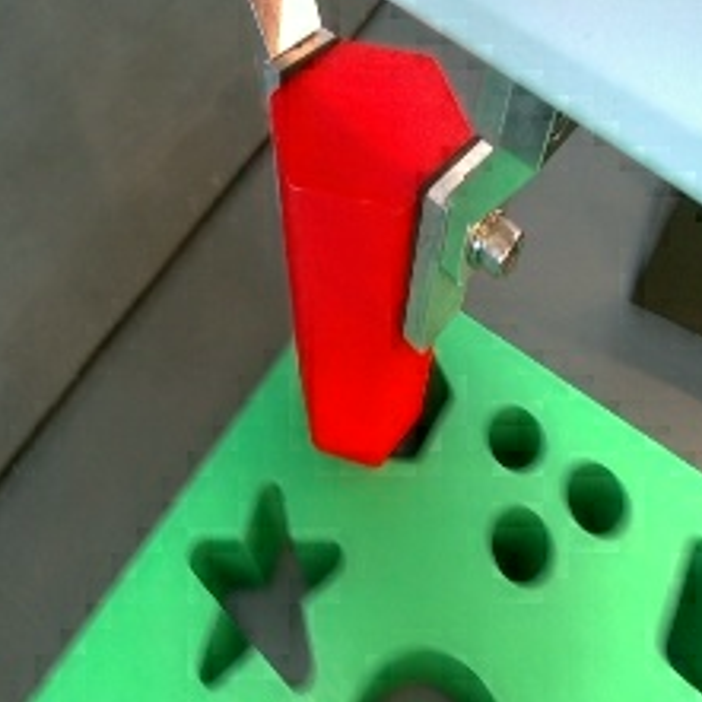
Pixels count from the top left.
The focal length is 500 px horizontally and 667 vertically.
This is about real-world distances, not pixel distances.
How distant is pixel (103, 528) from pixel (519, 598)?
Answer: Approximately 18.7 centimetres
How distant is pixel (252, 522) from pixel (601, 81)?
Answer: Approximately 15.7 centimetres
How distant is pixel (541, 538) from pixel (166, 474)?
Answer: Approximately 17.2 centimetres
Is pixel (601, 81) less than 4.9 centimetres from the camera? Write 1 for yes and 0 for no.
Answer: 0
